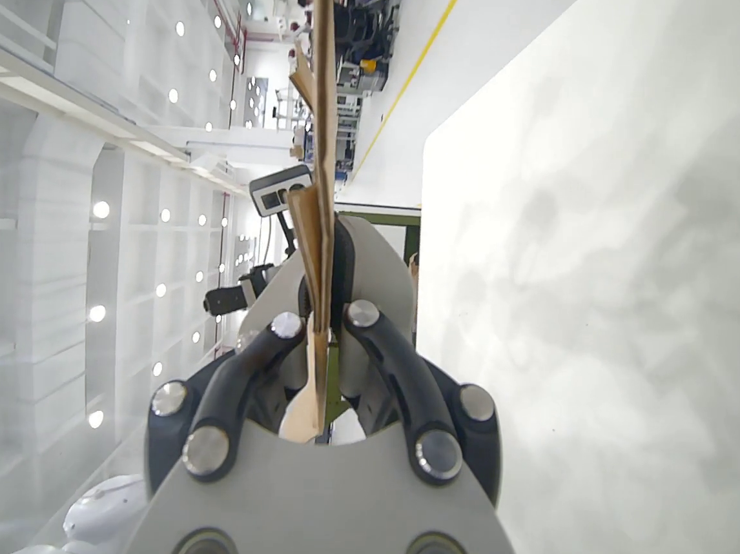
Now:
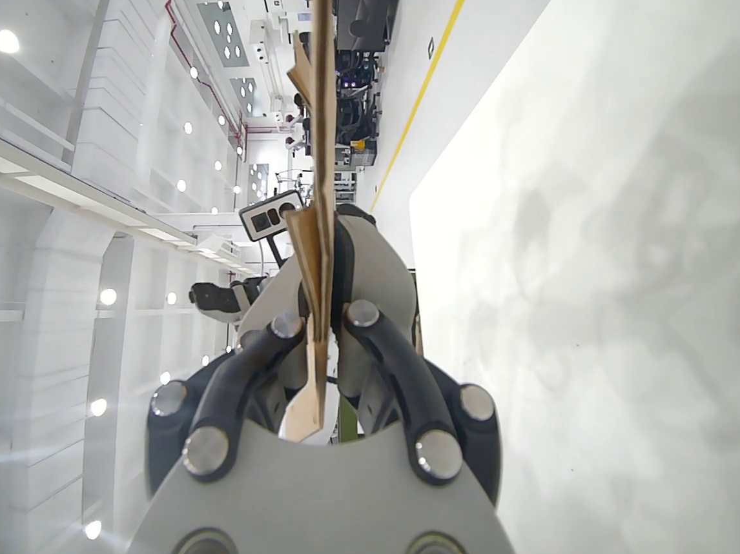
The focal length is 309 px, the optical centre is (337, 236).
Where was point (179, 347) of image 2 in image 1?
[174, 263]
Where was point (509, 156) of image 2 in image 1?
[556, 118]
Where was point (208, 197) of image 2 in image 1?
[201, 110]
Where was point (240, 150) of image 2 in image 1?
[237, 60]
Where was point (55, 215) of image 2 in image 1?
[41, 121]
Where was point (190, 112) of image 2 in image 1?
[183, 10]
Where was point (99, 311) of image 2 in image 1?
[93, 223]
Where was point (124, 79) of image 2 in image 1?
out of view
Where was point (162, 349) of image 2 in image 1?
[157, 263]
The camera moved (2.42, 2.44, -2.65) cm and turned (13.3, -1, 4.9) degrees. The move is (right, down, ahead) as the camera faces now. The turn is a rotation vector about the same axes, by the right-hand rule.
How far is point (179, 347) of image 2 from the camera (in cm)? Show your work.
Same point in image 1: (174, 263)
Lens distortion: small
Without the rotation = (174, 263) rotated by (-13.3, 1, -4.9) degrees = (178, 352)
Parallax in y = 352 - 347 = 5 px, too small to triangulate
Estimated depth ~ 594.4 cm
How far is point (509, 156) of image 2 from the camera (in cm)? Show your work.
Same point in image 1: (556, 118)
Lens distortion: too large to triangulate
Estimated depth ~ 34.8 cm
